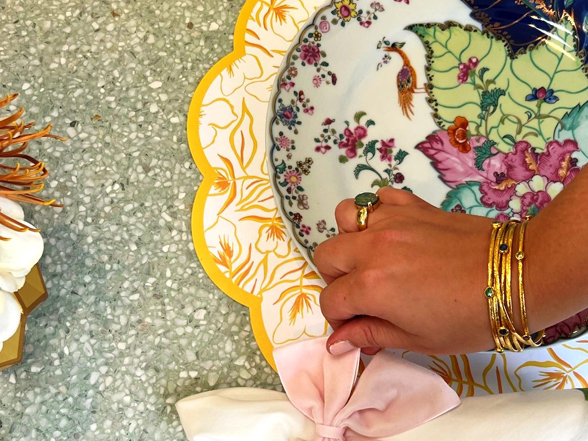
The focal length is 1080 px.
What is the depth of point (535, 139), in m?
0.71
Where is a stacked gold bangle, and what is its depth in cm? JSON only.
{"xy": [505, 289], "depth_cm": 59.3}
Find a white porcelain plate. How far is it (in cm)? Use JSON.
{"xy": [462, 91], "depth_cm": 72.2}
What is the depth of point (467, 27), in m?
0.73
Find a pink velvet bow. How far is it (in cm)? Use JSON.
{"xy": [353, 434], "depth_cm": 62.3}
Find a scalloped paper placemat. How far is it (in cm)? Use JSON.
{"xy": [284, 269], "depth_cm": 67.9}
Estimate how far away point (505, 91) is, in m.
0.72
